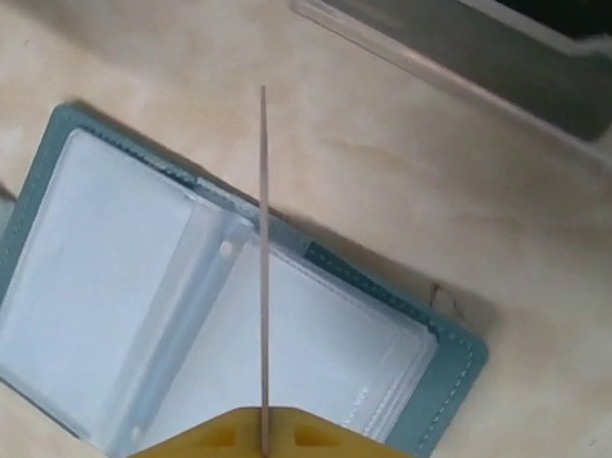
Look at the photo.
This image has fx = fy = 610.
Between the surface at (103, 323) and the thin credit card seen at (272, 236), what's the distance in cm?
~6.5 centimetres
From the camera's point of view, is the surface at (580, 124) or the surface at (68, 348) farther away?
the surface at (68, 348)
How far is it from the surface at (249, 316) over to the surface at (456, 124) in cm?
~8.3 centimetres
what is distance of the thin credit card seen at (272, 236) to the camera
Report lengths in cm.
~18.5 centimetres
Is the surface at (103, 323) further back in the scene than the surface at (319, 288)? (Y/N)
Y
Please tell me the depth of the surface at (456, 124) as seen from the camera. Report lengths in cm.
~17.2 centimetres
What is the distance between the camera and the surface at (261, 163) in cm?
~18.5 centimetres
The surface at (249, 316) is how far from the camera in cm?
~18.5 centimetres
